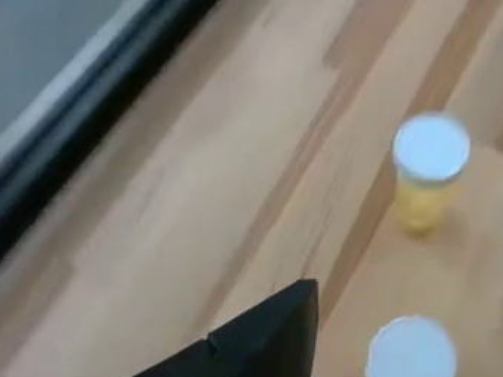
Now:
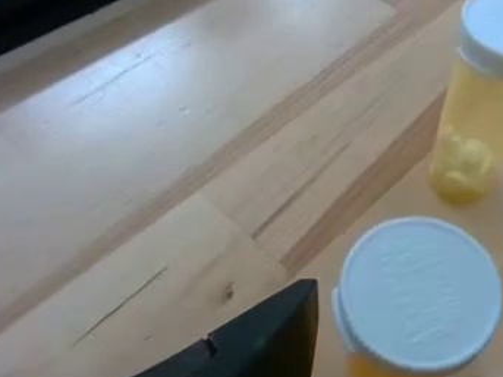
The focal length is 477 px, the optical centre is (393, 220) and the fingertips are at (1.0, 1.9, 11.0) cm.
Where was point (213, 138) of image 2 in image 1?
[237, 228]
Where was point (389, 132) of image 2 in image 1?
[359, 191]
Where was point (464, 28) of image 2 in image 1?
[397, 158]
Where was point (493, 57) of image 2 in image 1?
[420, 180]
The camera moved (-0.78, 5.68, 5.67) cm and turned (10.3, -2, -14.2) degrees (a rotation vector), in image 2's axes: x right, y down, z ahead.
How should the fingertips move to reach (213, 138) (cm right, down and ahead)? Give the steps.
Match in image 1: (237, 228)
Lens distortion: small
With the camera's turn undone = (237, 228) rotated by (-10.3, 2, 14.2) degrees = (246, 277)
Parallax in y = 277 - 138 = 139 px
Pixels from centre = 277 - 220 = 57 px
Depth = (focal length * move down - pixels from centre * move ahead) / parallax = (477 * 5.68 - 57 * 5.67) / 139 = (2709.36 - 323.19) / 139 = 2386.17 / 139 = 17.2 cm
Right of the camera = (x - centre x) * depth / focal length = (213 - 393) * 17.2 / 477 = -6.5 cm
Down from the camera = (y - centre y) * depth / focal length = (138 - 220) * 17.2 / 477 = -3.0 cm
Offset = (right, down, depth) - fingertips = (-6.5, -3.0, 17.2) - (1.0, 1.9, 11.0) = (-7.5, -4.9, 6.2) cm
Is that point where the fingertips would close? no
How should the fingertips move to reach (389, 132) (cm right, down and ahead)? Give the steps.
Match in image 1: (359, 191)
Lens distortion: small
With the camera's turn undone = (359, 191) rotated by (-10.3, 2, 14.2) degrees = (373, 271)
Parallax in y = 271 - 132 = 139 px
Pixels from centre = 271 - 220 = 51 px
Depth = (focal length * move down - pixels from centre * move ahead) / parallax = (477 * 5.68 - 51 * 5.67) / 139 = (2709.36 - 289.17) / 139 = 2420.19 / 139 = 17.4 cm
Right of the camera = (x - centre x) * depth / focal length = (389 - 393) * 17.4 / 477 = -0.1 cm
Down from the camera = (y - centre y) * depth / focal length = (132 - 220) * 17.4 / 477 = -3.2 cm
Offset = (right, down, depth) - fingertips = (-0.1, -3.2, 17.4) - (1.0, 1.9, 11.0) = (-1.1, -5.1, 6.4) cm
Is that point where the fingertips would close? no
